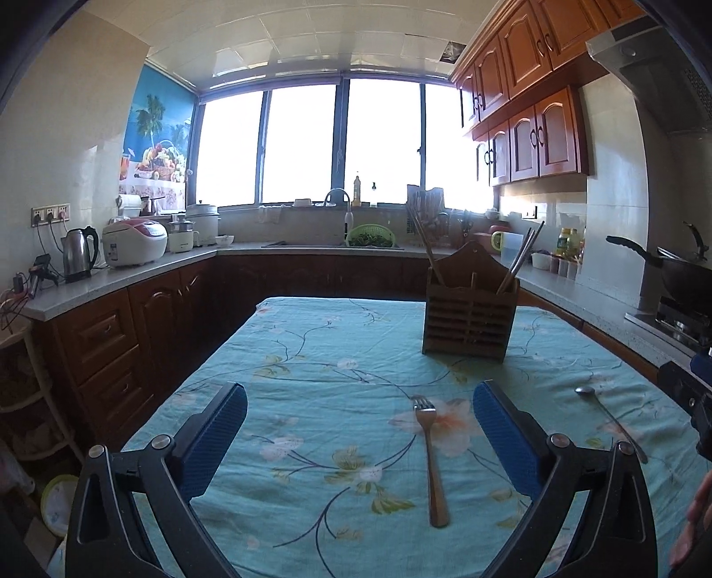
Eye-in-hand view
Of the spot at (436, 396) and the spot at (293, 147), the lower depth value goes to the spot at (436, 396).
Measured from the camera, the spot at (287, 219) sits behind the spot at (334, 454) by 1.81 m.
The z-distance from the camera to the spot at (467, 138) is 2.04 m.
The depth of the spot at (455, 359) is 0.44 m.
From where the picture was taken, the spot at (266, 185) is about 2.16 m away.
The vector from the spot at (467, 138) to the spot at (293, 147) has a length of 1.45 m.
